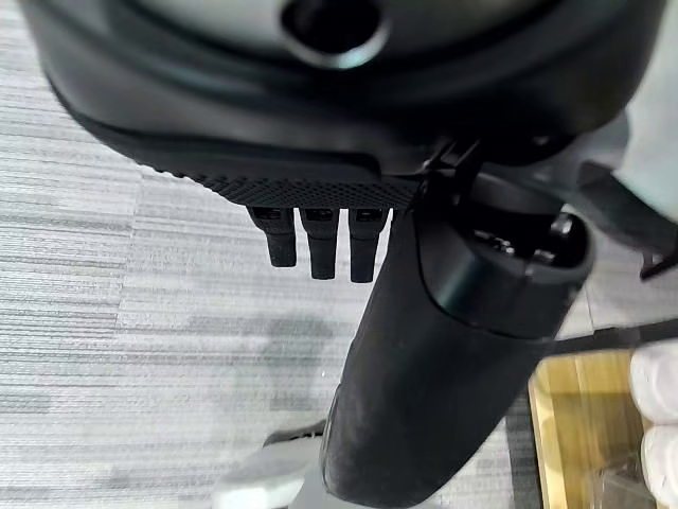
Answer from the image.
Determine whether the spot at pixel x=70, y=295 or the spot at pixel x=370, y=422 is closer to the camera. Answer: spot at pixel x=370, y=422
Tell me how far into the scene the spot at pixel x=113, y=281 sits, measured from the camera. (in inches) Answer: 21.0
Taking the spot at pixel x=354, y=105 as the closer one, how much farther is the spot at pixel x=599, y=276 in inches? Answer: 25.8
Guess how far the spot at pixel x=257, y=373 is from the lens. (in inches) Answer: 21.1
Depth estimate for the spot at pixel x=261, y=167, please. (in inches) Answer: 2.7
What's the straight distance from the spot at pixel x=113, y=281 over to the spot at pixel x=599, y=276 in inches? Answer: 37.6
